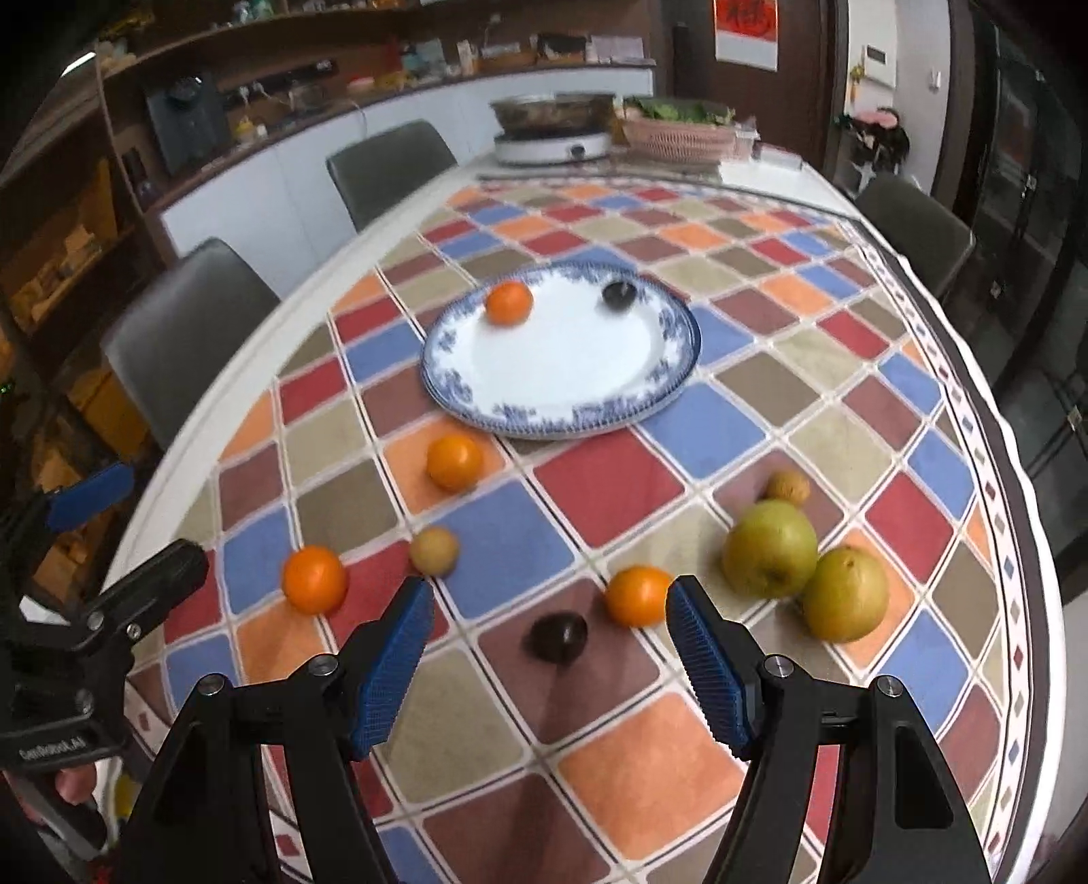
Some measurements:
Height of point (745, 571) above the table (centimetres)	2.8
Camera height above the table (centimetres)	21.0
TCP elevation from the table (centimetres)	8.3
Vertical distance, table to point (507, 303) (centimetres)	2.6
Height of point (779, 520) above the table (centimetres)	4.5
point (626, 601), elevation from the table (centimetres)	2.3
